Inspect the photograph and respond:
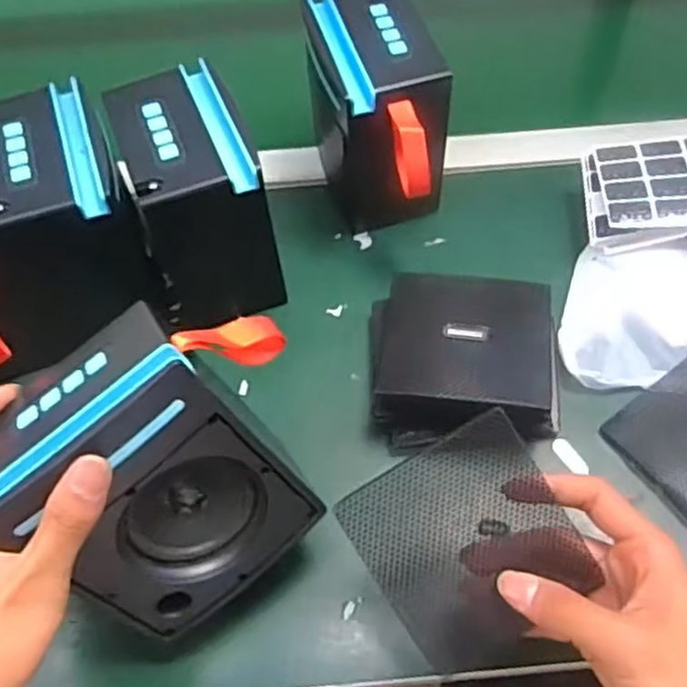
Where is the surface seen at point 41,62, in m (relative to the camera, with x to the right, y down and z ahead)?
(-0.444, -0.414, 1.075)

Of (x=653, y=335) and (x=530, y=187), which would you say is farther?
(x=530, y=187)

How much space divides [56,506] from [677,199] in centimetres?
43.9

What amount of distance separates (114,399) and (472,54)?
3.118 feet

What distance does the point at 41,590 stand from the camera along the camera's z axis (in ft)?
1.027

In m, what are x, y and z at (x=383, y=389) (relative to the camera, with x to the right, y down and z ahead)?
(0.027, 0.031, 0.473)

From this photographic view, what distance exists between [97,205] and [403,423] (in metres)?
0.236

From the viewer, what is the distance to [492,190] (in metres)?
0.591

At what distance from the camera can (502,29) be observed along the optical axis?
3.498ft

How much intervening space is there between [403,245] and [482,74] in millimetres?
658

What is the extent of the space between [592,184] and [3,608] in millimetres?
462

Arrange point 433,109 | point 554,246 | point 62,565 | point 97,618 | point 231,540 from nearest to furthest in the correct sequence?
point 62,565 → point 231,540 → point 97,618 → point 433,109 → point 554,246

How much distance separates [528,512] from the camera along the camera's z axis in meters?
0.361

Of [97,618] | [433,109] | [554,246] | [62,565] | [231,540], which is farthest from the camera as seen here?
[554,246]

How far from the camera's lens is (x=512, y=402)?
0.452m

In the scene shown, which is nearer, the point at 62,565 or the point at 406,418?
the point at 62,565

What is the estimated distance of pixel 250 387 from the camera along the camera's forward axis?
1.706ft

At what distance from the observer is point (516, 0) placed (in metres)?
1.034

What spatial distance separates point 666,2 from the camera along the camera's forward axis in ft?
3.127

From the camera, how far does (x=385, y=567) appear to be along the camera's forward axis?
36.0cm

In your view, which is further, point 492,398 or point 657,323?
point 657,323

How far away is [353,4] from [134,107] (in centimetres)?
17.4

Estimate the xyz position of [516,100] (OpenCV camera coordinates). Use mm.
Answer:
(275, -385, 1130)
